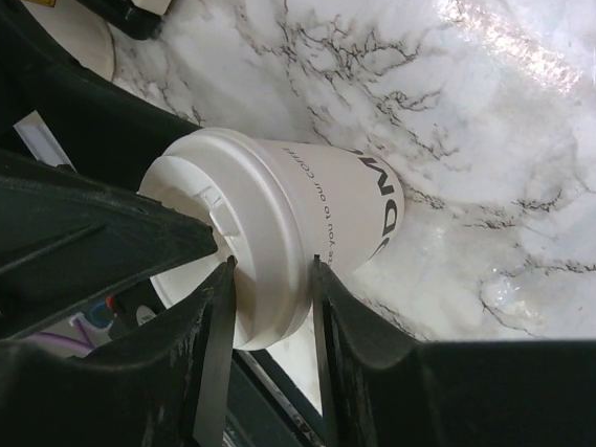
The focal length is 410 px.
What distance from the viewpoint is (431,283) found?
0.781ft

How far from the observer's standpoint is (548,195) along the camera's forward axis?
199 millimetres

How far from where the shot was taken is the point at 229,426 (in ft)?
1.164

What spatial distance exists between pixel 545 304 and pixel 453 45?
139 millimetres

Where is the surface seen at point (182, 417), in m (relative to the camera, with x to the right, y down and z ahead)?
(-0.020, 0.034, 0.073)

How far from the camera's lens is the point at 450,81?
0.212m

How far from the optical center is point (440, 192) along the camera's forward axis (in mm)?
226

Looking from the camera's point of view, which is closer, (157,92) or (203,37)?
(203,37)

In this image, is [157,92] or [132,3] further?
[157,92]

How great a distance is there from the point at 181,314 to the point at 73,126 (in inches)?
5.34

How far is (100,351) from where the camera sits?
0.234 ft

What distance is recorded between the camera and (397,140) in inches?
9.18

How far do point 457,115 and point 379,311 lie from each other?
4.90 inches

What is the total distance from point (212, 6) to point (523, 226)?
0.806 feet

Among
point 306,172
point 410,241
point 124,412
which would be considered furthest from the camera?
point 410,241

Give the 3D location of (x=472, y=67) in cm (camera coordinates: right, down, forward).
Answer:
(8.8, -7.9, 20.6)

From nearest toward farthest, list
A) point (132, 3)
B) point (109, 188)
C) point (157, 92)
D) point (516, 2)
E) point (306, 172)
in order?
point (109, 188)
point (306, 172)
point (516, 2)
point (132, 3)
point (157, 92)

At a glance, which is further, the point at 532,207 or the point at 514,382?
the point at 532,207

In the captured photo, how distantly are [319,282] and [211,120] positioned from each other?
21.9 centimetres

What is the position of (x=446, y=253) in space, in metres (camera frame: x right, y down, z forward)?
(0.083, 0.017, 0.230)

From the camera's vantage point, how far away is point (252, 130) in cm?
28.6

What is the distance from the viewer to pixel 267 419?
333 mm

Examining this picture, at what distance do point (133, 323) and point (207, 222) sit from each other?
0.304 meters
